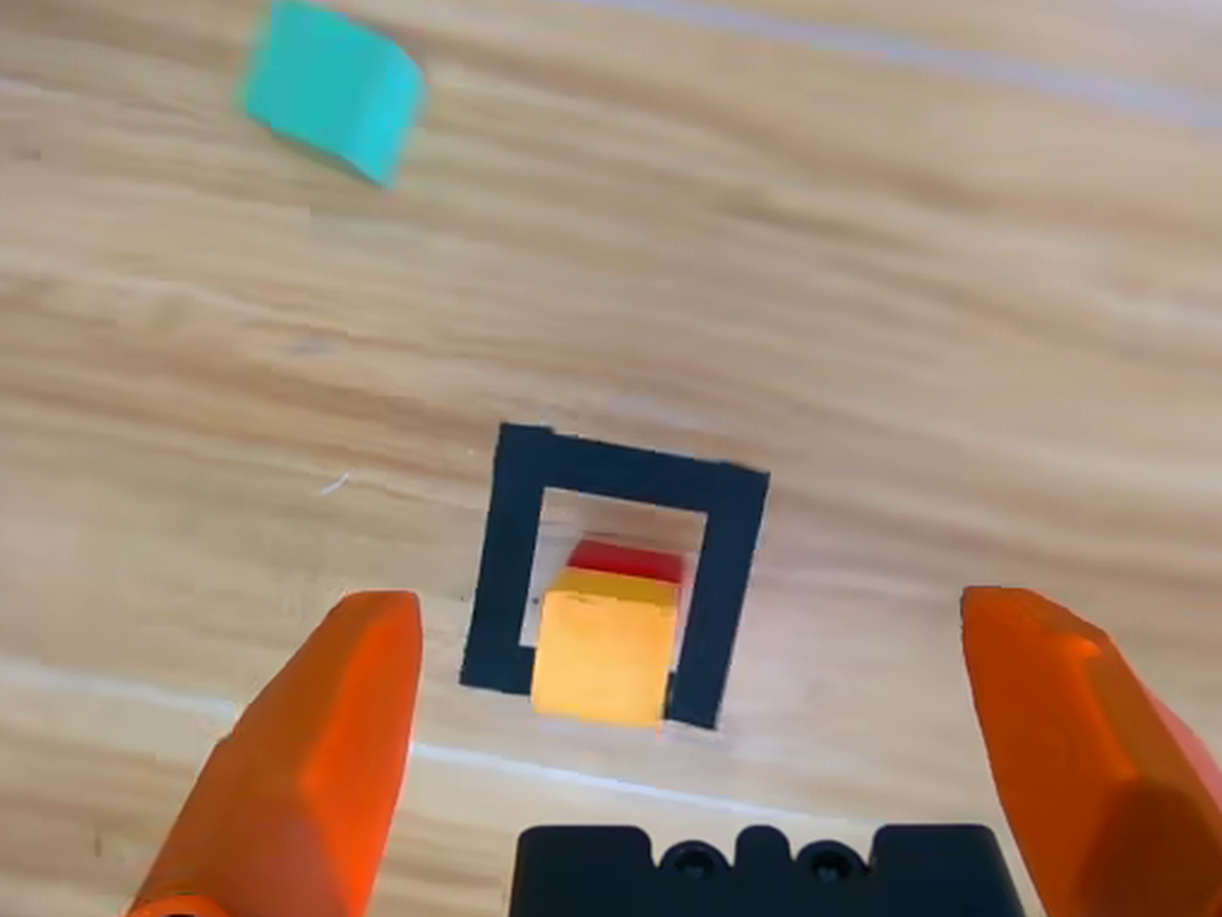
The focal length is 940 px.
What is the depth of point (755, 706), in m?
0.366
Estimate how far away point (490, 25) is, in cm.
33.1
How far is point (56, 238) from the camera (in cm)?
34.6
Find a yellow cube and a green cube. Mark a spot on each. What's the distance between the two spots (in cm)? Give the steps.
Yellow cube: at (611, 622), depth ≈ 28.1 cm
Green cube: at (332, 82), depth ≈ 29.6 cm
Offset across the image ≈ 19.3 cm
Depth offset = 29.6 − 28.1 = 1.5 cm
Straight-line distance = √(offset across the image² + depth offset²) = √(19.3² + 1.5²) = 19.4 cm
